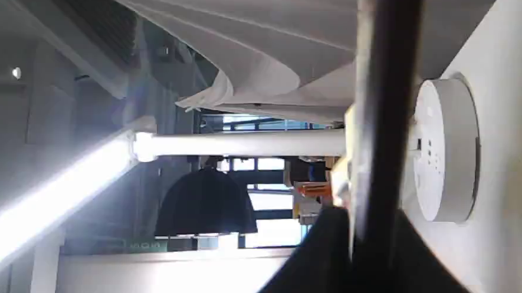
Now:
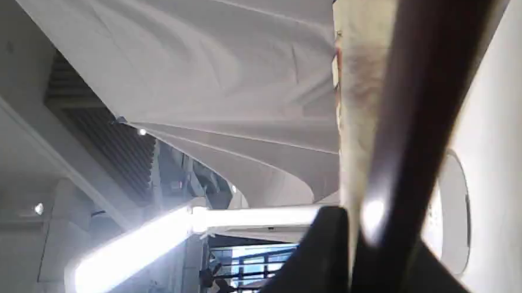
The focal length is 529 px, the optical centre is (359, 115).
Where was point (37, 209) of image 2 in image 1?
[15, 74]
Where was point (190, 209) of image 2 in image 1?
[133, 135]
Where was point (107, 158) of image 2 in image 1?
[86, 20]
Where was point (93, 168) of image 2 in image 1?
[72, 31]
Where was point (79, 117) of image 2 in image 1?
out of view
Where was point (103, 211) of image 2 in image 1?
[87, 76]
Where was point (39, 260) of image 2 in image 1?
[24, 123]
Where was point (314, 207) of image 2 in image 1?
[289, 134]
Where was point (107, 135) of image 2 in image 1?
out of view
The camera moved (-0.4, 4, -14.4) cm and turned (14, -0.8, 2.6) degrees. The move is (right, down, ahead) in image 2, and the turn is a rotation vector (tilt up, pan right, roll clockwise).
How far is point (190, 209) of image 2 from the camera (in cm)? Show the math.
Match in image 1: (133, 135)
Lens distortion: small
Without the rotation = (133, 135) rotated by (-14, 0.8, -2.6) degrees = (136, 278)
Shift in y = 278 − 209 = 69 px
Pixels from centre = 278 − 115 = 163 px
Depth = (focal length × move down − pixels from centre × move ahead) ÷ shift = (529 × 4 − 163 × (-14.4)) ÷ 69 = (2116 − (-2347.2)) ÷ 69 = 4463.2 ÷ 69 = 64.7 cm
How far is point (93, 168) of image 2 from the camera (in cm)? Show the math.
Match in image 1: (72, 31)
Lens distortion: small
Without the rotation = (72, 31) rotated by (-14, 0.8, -2.6) degrees = (83, 174)
Shift in x = 83 − 93 = -10 px
Pixels from centre = 83 − 359 = -276 px
Depth = (focal length × move right − pixels from centre × move ahead) ÷ shift = (529 × (-0.4) − (-276) × (-14.4)) ÷ (-10) = (-211.6 − 3974.4) ÷ (-10) = -4186 ÷ (-10) = 418.6 cm
